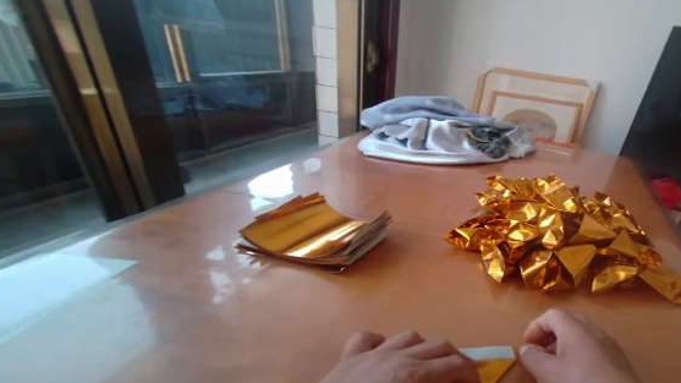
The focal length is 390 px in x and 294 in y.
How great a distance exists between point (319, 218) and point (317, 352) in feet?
0.810

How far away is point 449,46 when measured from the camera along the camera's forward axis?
1637 mm

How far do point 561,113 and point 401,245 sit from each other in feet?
4.110

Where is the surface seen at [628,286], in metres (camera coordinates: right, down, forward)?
(0.348, 0.164, 0.402)

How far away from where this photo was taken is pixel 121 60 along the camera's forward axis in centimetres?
81.5

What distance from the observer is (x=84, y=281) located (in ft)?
1.784

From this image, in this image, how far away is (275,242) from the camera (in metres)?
0.554

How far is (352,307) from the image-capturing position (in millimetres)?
454

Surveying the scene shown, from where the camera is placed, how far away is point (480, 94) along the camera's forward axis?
156.4 cm

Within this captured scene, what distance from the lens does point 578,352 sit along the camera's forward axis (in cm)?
26.7

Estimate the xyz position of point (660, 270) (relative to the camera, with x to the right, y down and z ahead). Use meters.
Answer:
(0.386, 0.135, 0.387)

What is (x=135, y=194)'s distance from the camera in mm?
991

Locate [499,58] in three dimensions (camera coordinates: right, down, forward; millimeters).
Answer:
(680, -802, 1626)

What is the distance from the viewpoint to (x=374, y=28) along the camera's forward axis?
4.495 feet
